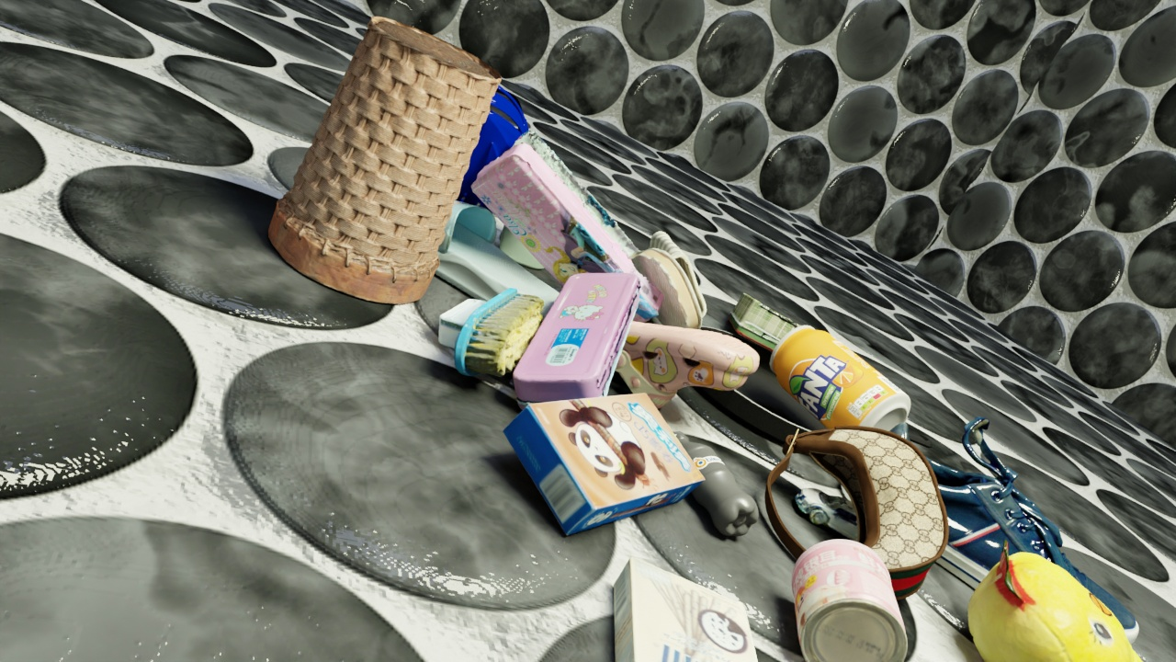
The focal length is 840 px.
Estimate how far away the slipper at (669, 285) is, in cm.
99.9
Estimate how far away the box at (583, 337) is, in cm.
74.8
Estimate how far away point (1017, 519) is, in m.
0.751
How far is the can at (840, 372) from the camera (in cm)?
90.1
